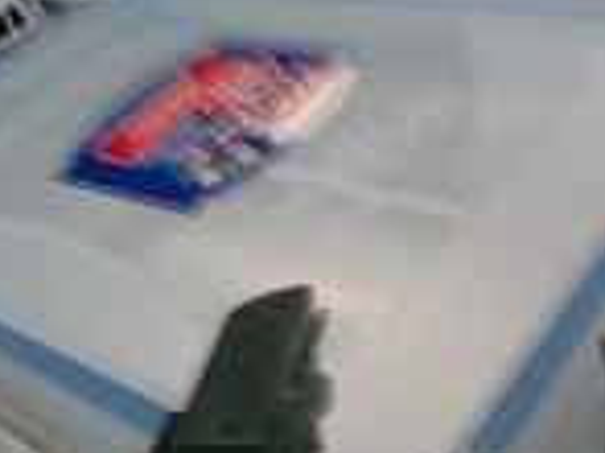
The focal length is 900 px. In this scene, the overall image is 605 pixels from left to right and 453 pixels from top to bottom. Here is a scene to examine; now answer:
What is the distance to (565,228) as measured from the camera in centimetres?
12.9

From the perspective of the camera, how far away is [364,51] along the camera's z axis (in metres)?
0.188

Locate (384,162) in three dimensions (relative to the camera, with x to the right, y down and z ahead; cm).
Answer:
(1.4, -1.1, 15.5)

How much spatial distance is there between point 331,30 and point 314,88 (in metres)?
0.023

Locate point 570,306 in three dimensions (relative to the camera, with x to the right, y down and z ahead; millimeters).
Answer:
(35, 11, 115)

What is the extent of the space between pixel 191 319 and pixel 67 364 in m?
0.020

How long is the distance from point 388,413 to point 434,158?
54 millimetres

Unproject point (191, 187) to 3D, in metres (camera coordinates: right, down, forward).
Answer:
(-0.020, -0.007, 0.168)

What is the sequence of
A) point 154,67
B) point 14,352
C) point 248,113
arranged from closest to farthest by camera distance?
point 14,352, point 248,113, point 154,67

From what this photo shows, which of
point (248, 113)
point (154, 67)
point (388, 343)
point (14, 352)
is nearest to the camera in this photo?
point (388, 343)

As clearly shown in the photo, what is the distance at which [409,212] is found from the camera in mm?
142

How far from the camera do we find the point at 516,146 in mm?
147

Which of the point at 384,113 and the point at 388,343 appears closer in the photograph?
the point at 388,343

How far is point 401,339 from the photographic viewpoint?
4.79 inches

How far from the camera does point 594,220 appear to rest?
0.129 meters

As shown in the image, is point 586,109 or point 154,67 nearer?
point 586,109

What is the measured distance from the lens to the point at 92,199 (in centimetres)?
17.6

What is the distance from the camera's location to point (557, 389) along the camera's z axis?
10.2 cm

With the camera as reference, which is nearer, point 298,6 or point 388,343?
point 388,343

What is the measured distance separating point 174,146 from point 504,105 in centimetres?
6.5

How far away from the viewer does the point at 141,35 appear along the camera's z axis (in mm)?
232

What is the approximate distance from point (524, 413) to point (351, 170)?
0.062 m
